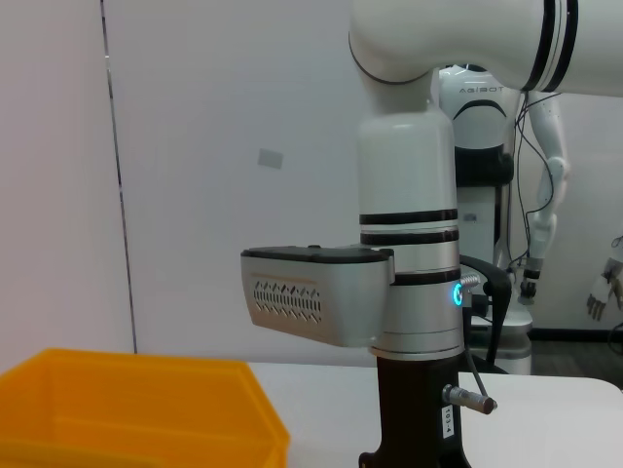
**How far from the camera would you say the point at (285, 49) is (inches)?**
About 27.1 inches.

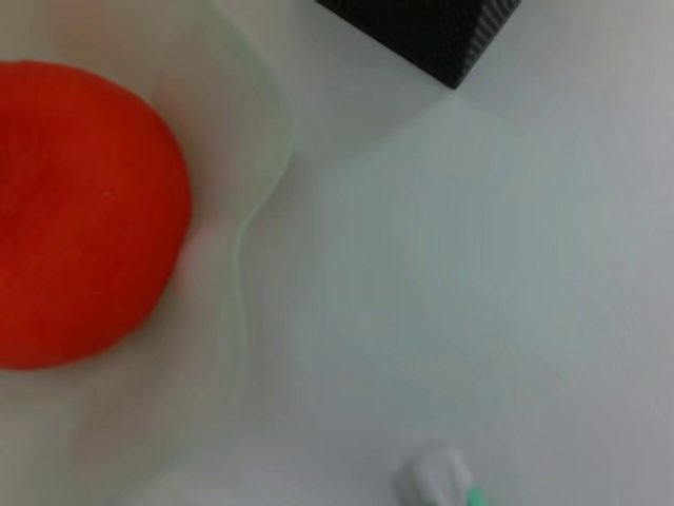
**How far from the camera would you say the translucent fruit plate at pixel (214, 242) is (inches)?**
About 6.4 inches.

